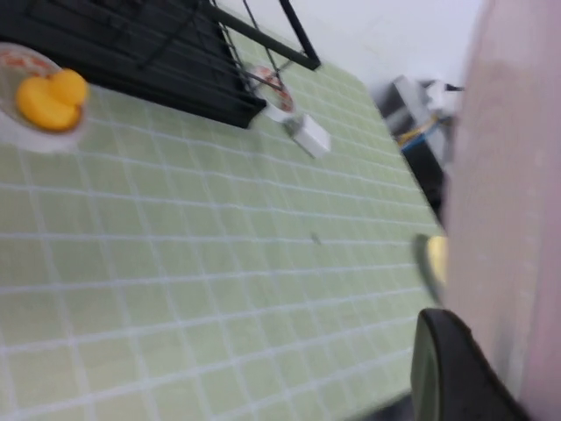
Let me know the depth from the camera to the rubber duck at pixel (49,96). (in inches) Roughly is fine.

17 in.

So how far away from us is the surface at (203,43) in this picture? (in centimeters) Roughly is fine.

67 cm.

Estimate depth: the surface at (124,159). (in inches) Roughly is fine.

19 in.

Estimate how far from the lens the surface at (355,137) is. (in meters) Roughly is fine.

0.97 m.

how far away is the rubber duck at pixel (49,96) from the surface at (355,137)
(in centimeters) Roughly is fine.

63 cm.

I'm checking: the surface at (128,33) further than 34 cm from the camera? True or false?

True.

